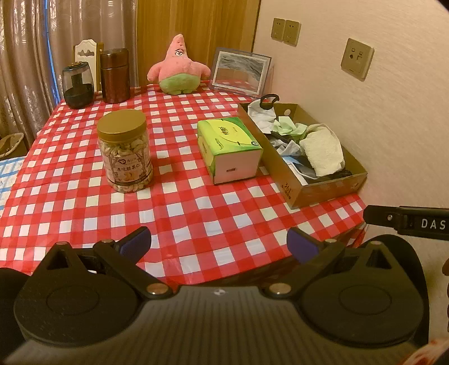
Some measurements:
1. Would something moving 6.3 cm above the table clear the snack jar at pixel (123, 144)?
no
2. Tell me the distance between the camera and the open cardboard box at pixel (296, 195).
36.7 cm
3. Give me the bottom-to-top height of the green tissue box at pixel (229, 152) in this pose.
8.4 cm
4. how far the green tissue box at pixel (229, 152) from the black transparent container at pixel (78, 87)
64.1 cm
